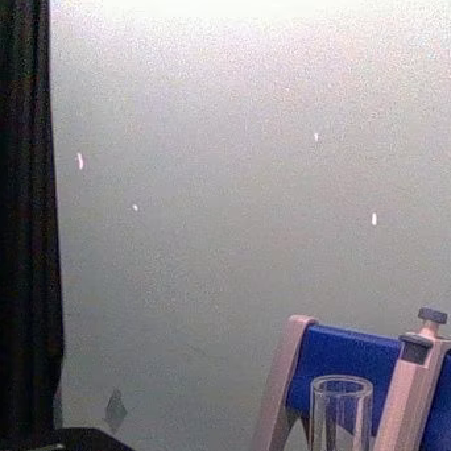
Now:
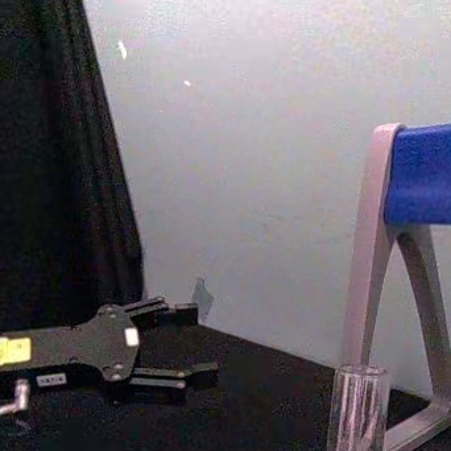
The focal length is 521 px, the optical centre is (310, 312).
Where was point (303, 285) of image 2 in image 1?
[217, 421]
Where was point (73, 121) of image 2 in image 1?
[17, 218]
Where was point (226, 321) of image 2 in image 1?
[137, 438]
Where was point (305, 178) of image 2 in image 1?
[231, 322]
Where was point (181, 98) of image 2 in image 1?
[127, 219]
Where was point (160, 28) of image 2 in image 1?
[118, 154]
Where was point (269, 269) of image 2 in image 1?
[186, 398]
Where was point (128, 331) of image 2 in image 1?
out of view
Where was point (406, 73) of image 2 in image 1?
[330, 255]
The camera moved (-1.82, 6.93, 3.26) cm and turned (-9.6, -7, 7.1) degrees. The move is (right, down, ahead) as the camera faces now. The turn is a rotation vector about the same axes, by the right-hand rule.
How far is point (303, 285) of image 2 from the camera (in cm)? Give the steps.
Match in image 1: (217, 421)
Lens distortion: small
Corrected for the turn = (217, 421) rotated by (9.6, 7, -7.1) degrees = (291, 338)
Shift in y = 338 − 285 = 53 px
Pixels from centre = 338 − 312 = 26 px
Depth = (focal length × move down − pixels from centre × move ahead) / shift = (521 × 6.93 − 26 × 3.26) / 53 = (3610.53 − 84.76) / 53 = 3525.77 / 53 = 66.5 cm
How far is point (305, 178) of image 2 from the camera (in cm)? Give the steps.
Match in image 1: (231, 322)
Lens distortion: small
Corrected for the turn = (231, 322) rotated by (9.6, 7, -7.1) degrees = (291, 240)
Shift in y = 240 − 178 = 62 px
Pixels from centre = 240 − 312 = -72 px
Depth = (focal length × move down − pixels from centre × move ahead) / shift = (521 × 6.93 − (-72) × 3.26) / 62 = (3610.53 − (-234.72)) / 62 = 3845.25 / 62 = 62.0 cm
